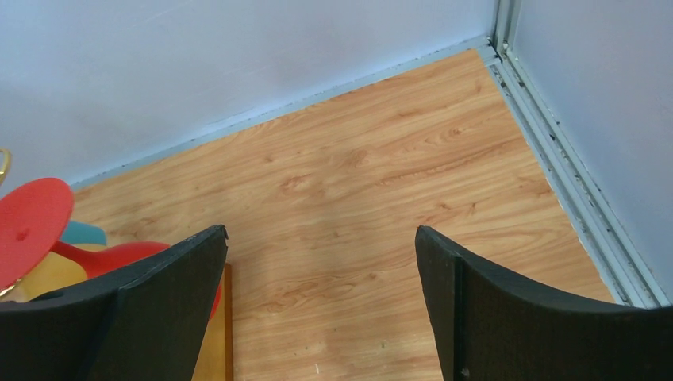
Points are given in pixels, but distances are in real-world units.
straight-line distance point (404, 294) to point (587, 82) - 356 mm.
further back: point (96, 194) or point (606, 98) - Point (96, 194).
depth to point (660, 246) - 388 mm.
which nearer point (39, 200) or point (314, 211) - Point (39, 200).
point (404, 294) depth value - 446 mm.
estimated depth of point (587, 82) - 426 mm.
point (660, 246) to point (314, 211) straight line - 433 mm.
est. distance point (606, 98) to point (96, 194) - 885 mm.
